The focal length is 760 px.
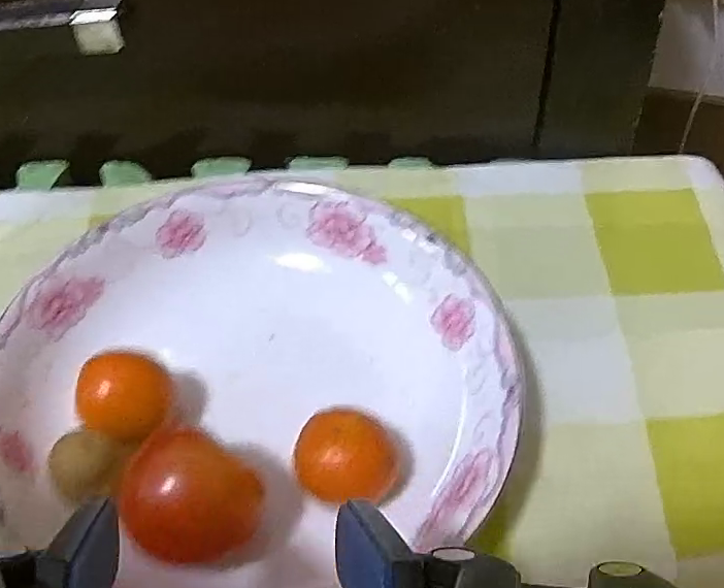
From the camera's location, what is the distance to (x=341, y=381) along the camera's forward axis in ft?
0.890

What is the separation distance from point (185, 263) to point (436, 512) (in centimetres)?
14.0

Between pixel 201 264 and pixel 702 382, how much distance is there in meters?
0.201

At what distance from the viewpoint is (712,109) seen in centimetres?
75.8

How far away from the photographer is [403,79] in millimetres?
328

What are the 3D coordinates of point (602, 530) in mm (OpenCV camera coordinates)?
(82, 76, 240)

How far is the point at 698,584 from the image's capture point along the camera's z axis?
22.4cm

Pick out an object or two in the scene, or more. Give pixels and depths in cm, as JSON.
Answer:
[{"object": "red tomato", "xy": [191, 494], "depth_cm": 20.3}, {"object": "small brown fruit", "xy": [84, 464], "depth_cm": 22.2}]

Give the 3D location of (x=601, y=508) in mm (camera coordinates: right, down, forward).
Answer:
(83, 70, 245)

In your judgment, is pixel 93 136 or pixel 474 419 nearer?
pixel 474 419

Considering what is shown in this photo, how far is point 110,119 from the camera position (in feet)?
1.126

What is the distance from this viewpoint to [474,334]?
259 mm

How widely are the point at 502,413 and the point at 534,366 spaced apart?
53 millimetres

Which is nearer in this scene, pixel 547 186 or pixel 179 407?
pixel 179 407

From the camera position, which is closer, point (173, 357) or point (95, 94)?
point (173, 357)

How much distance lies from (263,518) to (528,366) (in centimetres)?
11.3

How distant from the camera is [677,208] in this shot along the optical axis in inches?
12.89

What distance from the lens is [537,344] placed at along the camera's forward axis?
11.34 inches
